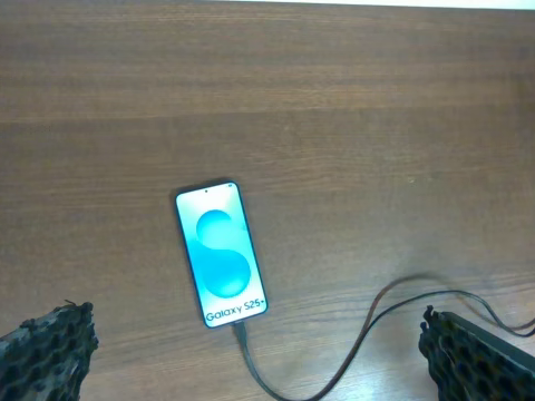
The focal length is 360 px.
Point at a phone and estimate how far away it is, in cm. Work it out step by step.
Pixel: (210, 205)
Endpoints: (204, 187), (237, 320)
Size in the image = sqrt((237 - 204)^2 + (320 - 187)^2) = 137 px
Physical size ≈ 15.8 cm
Distance from the camera = focal length * physical size / size in the image = 360 * 15.8 / 137 = 41.5 cm
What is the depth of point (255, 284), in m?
0.422
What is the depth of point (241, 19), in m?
0.461
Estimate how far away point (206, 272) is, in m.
0.412
